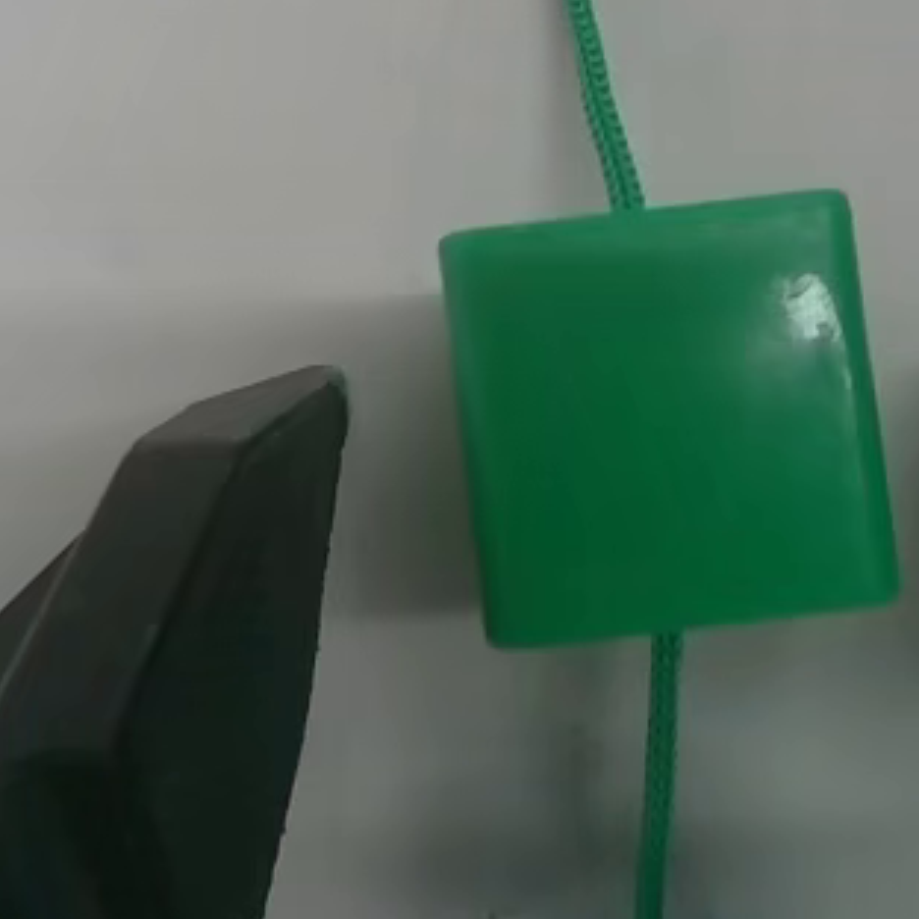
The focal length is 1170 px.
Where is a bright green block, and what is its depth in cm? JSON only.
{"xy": [658, 366], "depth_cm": 8.1}
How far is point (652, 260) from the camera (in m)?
0.082
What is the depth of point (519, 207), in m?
0.104
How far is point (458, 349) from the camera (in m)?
0.083
